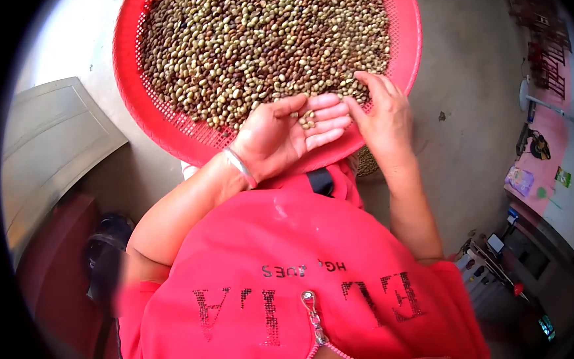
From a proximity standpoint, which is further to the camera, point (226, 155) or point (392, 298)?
point (226, 155)

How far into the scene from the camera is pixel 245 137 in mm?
221

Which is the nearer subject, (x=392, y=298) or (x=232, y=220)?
(x=392, y=298)

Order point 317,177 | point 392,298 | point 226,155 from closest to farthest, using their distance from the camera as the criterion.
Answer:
point 392,298
point 226,155
point 317,177

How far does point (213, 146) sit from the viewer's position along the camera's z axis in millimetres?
297

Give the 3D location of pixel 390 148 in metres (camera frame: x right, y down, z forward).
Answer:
(0.133, -0.041, 0.236)

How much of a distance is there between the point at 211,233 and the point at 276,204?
0.249 ft

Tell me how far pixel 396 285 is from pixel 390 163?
0.526 ft

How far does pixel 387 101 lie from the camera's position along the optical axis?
0.723ft

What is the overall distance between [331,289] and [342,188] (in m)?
0.188

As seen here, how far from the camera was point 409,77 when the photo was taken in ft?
0.863

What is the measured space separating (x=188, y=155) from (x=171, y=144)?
29 millimetres

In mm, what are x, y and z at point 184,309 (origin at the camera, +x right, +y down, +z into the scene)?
(-82, 97, 117)

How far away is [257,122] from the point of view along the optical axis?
21.9cm

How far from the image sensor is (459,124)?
92.3 centimetres

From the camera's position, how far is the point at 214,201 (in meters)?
0.236

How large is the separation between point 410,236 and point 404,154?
0.411 ft

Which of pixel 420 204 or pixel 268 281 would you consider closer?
pixel 268 281

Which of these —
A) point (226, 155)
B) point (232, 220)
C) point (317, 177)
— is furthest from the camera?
point (317, 177)

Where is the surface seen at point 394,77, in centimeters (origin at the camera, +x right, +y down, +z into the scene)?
(18.5, -18.3, 28.6)

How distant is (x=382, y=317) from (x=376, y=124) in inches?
8.66

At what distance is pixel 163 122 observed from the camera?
25.0 cm

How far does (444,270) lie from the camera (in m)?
0.172
